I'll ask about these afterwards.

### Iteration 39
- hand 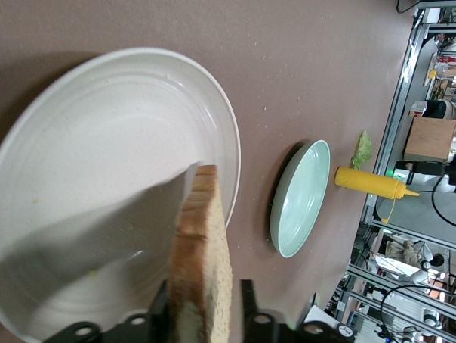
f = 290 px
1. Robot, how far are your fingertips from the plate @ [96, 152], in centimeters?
10.8 cm
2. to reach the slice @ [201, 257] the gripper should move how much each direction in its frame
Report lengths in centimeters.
0.0 cm left, 3.4 cm up, 3.4 cm back

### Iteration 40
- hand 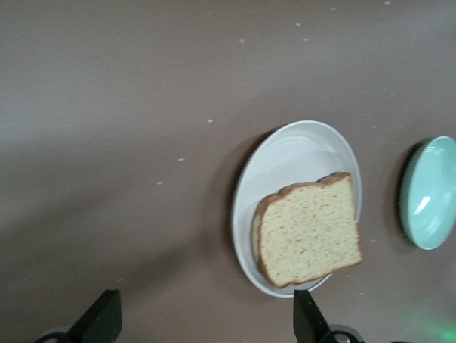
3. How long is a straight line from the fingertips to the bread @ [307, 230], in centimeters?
19.4 cm

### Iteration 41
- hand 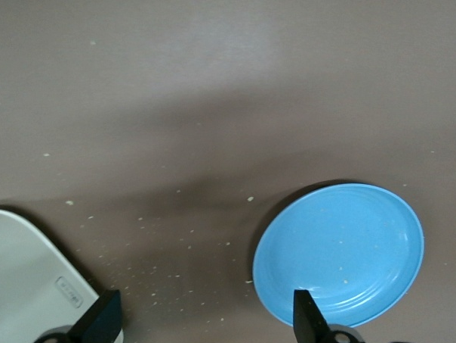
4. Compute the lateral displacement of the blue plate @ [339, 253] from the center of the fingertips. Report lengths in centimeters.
14.6 cm right
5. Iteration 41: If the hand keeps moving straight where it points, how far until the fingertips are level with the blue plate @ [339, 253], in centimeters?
18.6 cm
